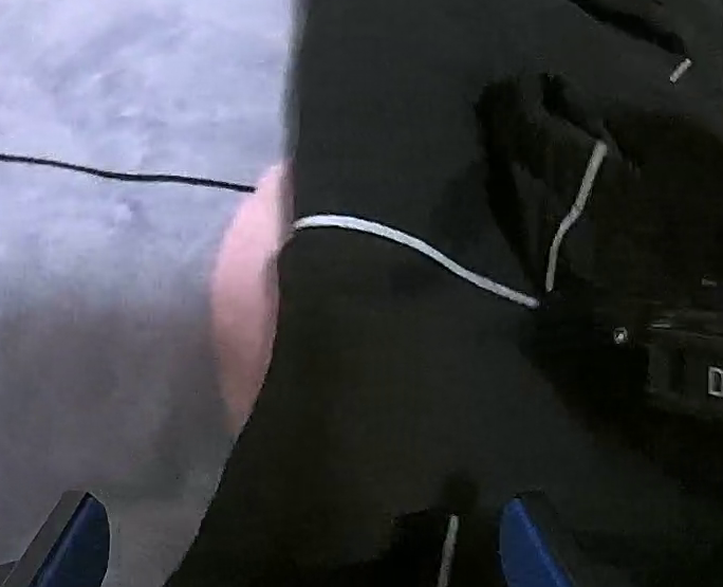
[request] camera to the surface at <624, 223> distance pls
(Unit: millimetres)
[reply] Approx. 208 millimetres
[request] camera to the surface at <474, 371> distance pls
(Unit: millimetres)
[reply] Approx. 186 millimetres
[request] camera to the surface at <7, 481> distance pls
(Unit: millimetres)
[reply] Approx. 155 millimetres
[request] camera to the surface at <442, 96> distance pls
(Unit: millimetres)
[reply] Approx. 222 millimetres
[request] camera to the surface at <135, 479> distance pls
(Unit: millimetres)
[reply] Approx. 171 millimetres
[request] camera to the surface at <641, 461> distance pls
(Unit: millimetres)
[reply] Approx. 185 millimetres
